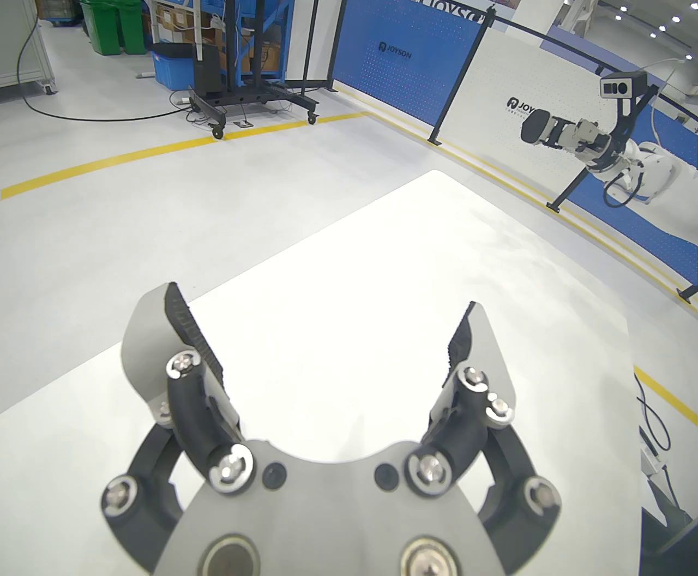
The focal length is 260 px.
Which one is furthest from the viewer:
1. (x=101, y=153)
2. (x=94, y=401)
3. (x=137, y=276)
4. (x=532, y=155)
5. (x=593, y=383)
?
(x=532, y=155)

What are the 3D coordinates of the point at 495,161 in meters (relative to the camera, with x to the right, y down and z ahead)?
(1.704, -1.375, 2.658)

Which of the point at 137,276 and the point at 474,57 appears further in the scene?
the point at 474,57

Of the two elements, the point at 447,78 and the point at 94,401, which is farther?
the point at 447,78

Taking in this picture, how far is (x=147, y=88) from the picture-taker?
2133 mm

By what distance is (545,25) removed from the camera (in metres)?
2.20

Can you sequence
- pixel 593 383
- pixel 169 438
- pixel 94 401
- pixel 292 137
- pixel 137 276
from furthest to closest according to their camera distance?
pixel 292 137 > pixel 137 276 > pixel 593 383 > pixel 94 401 > pixel 169 438

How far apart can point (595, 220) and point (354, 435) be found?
11.175 feet

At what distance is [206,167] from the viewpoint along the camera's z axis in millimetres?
1559

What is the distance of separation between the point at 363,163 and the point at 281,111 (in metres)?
1.03

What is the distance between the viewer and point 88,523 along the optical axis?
6.26 inches

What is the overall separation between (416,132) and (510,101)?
0.96 metres

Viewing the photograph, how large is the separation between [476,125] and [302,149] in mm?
1910

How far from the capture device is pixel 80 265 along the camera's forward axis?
0.95 m

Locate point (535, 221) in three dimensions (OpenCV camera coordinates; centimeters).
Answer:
(184.4, -65.5, 231.2)

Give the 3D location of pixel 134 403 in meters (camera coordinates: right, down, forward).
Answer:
(-0.172, 0.095, 0.216)

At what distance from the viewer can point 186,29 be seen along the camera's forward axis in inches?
86.64

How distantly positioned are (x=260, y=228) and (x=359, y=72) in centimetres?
287.8

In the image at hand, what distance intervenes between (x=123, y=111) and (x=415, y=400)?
2644 millimetres

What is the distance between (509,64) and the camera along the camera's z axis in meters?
2.17

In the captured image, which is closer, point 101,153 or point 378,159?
point 101,153

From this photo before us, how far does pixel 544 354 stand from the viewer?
0.41 meters

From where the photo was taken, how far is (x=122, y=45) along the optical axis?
103.05 inches
